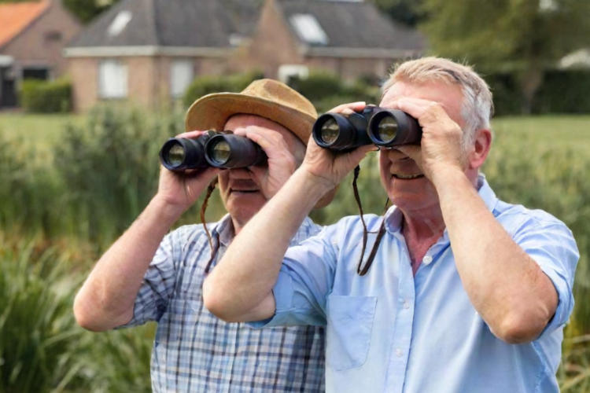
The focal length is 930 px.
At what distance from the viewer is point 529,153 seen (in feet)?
21.1

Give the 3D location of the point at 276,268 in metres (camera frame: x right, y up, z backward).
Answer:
(-0.04, -0.17, -2.17)

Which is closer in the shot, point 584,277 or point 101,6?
point 584,277

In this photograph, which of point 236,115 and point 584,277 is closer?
point 236,115

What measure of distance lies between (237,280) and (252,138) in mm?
494

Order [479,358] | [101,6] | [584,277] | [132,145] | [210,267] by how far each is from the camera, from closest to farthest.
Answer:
[479,358] → [210,267] → [584,277] → [132,145] → [101,6]

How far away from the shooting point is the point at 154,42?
34.4 m

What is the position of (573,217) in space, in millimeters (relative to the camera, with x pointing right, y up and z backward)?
(1519, -114, -5105)

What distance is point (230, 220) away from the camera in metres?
2.70

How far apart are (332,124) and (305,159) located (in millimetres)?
148

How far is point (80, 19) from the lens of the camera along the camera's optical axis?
5247cm

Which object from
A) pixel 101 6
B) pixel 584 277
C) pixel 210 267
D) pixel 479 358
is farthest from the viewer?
pixel 101 6

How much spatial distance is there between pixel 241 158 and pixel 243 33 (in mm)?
35267

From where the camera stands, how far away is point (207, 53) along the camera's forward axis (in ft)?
117

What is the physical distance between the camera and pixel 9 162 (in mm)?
7496

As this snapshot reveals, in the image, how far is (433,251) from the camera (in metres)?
2.14

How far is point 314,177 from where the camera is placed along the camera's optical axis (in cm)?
218

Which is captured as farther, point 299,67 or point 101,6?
point 101,6

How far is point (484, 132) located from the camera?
7.34 feet

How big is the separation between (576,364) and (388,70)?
91.6 inches

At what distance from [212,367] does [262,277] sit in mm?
507

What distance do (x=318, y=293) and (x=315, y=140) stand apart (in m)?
0.40

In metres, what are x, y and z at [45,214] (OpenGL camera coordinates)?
(-1.98, -0.15, -7.41)
